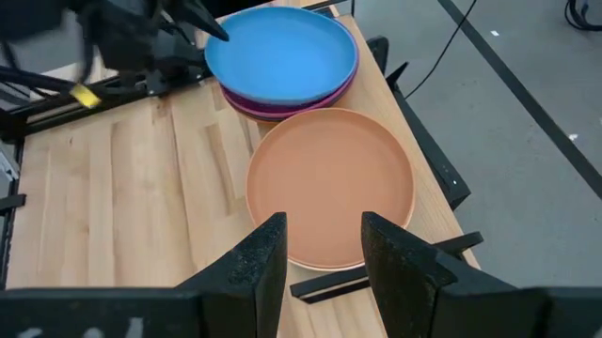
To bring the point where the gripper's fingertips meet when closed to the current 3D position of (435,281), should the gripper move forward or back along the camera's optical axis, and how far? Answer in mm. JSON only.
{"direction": "back", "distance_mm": 47}

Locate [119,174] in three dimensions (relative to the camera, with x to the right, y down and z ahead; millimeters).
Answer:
(-357, 7, 602)

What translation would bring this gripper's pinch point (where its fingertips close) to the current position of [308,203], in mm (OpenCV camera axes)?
(-1, 19, 237)

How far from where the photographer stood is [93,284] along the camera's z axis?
51.1cm

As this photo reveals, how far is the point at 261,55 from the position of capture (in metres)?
0.438

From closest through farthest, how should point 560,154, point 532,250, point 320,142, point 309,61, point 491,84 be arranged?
point 320,142
point 309,61
point 532,250
point 560,154
point 491,84

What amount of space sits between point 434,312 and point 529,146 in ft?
5.435

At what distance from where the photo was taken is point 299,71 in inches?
16.71

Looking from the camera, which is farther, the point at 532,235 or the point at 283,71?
the point at 532,235

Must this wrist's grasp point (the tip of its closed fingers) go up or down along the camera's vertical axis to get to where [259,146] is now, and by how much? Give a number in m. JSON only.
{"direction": "up", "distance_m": 0.047}

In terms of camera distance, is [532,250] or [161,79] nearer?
[161,79]

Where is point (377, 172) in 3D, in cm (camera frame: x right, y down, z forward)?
(9.2, 0.2, 35.9)

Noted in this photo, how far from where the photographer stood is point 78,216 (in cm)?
57.0

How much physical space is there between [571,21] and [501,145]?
37.16 inches

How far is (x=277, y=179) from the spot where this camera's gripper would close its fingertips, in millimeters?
251

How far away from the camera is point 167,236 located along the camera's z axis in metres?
0.536

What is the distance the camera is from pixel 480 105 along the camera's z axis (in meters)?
1.490

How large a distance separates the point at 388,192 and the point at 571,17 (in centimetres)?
210.9

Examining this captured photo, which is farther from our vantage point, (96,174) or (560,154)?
(560,154)

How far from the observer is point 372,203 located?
345 mm

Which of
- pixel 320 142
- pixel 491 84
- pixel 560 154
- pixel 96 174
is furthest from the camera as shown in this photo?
pixel 491 84

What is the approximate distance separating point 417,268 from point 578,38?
2232 mm

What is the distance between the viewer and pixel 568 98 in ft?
4.769

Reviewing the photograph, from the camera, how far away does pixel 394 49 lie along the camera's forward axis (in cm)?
170.6

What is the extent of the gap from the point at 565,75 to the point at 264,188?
186.2 centimetres

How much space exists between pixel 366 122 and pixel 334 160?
0.195ft

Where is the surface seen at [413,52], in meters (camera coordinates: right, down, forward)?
(0.629, -0.657, 1.682)
